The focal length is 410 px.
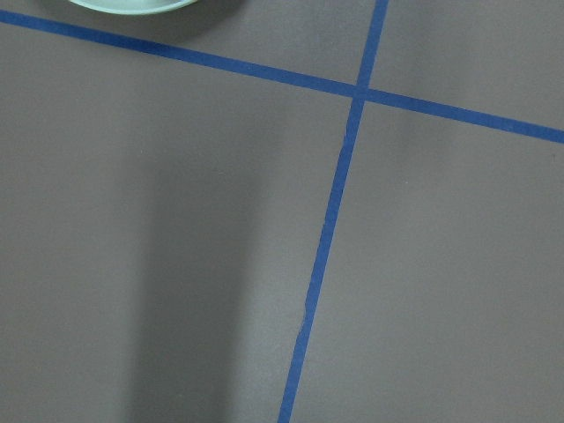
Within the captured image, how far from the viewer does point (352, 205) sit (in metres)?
0.336

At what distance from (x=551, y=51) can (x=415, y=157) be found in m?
0.135

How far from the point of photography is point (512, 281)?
33.6 cm

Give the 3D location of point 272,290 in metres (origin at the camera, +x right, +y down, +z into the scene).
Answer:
(-0.008, 0.068, 0.343)

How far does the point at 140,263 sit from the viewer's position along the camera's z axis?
1.133 ft

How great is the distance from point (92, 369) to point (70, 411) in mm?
44

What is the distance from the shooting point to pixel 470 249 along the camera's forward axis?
0.336 meters

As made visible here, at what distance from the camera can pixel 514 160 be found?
1.080 ft

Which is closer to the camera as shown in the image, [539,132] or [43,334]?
[539,132]

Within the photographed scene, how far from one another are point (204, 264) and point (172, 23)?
0.657 ft

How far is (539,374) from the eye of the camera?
341 millimetres

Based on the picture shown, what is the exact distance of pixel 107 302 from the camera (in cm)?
34.8

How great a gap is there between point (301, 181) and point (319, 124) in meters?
0.049

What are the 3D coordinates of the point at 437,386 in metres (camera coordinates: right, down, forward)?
(0.132, 0.150, 0.344)

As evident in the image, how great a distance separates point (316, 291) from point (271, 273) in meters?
0.041

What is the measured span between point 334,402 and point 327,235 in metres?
0.144

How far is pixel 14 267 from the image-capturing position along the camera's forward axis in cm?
34.9

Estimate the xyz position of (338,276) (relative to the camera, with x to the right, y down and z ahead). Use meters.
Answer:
(0.047, 0.056, 0.341)

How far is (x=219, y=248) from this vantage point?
0.342m
